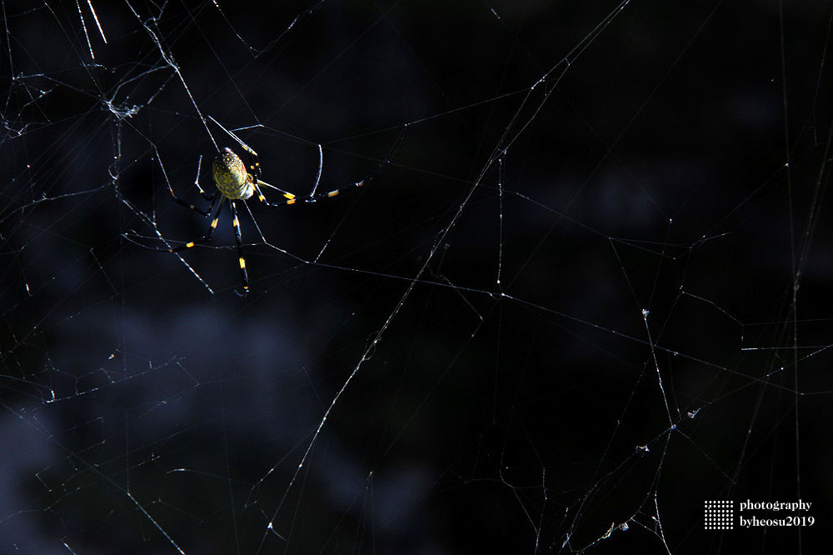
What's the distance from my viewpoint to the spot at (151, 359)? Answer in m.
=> 0.229 metres
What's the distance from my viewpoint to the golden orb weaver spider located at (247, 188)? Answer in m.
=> 0.199 metres
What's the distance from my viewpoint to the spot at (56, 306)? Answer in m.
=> 0.228 metres
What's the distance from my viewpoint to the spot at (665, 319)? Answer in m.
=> 0.201 metres
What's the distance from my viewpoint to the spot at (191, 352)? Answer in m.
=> 0.229 metres
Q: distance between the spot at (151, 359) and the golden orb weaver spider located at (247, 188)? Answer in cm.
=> 7.1 centimetres
